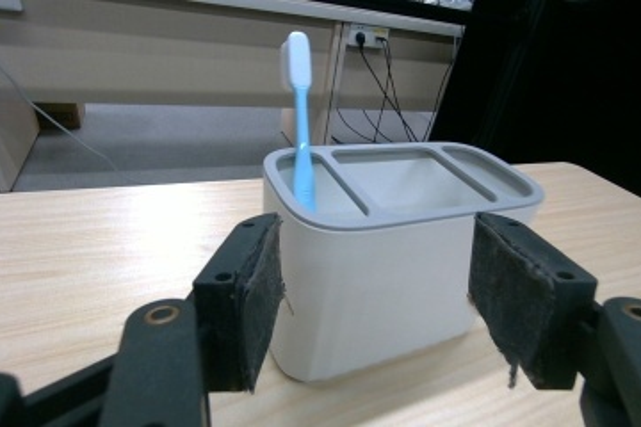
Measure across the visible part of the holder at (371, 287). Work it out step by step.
Real size: about 13.0 cm
Edge pixels: (400, 144), (411, 353)
Size in the image = sqrt((411 - 400)^2 + (353 - 144)^2) = 209 px
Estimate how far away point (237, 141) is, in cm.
205.8
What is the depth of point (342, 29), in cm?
149.0
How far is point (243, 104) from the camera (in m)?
1.537
